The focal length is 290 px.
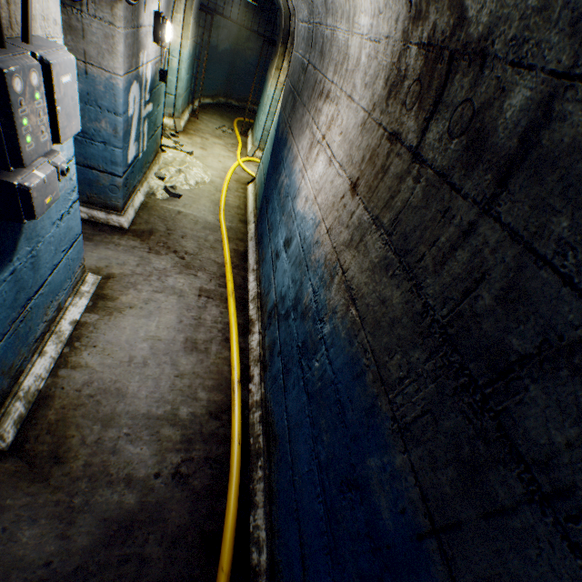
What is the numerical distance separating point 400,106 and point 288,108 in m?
3.09

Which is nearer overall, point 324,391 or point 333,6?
point 324,391

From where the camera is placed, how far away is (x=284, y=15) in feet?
17.8

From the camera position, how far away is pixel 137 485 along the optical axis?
1.91 metres

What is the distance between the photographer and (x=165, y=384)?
7.98ft

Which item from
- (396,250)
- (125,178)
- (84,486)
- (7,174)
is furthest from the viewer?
(125,178)

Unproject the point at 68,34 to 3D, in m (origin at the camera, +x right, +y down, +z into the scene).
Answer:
(-1.84, -2.12, 2.40)

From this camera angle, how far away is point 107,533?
1702mm

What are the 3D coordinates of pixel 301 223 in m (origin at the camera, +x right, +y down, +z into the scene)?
(0.09, -0.57, 2.47)

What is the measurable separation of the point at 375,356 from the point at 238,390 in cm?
168

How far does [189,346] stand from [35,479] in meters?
1.32

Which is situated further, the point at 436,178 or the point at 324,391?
the point at 324,391

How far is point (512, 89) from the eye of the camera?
2.53 ft

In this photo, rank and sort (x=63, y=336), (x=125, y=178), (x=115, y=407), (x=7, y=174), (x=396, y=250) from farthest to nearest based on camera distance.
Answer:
(x=125, y=178), (x=63, y=336), (x=115, y=407), (x=7, y=174), (x=396, y=250)

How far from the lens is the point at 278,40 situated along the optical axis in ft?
20.4

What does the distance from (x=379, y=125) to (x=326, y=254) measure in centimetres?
76

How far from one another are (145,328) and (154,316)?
6.7 inches

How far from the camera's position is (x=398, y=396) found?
3.45 feet

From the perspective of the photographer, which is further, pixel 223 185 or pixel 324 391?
pixel 223 185

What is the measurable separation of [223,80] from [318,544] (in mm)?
11177

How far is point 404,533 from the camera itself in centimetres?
92

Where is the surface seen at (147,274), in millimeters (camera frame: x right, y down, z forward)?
(-1580, -186, 3211)

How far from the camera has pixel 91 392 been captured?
2.19m
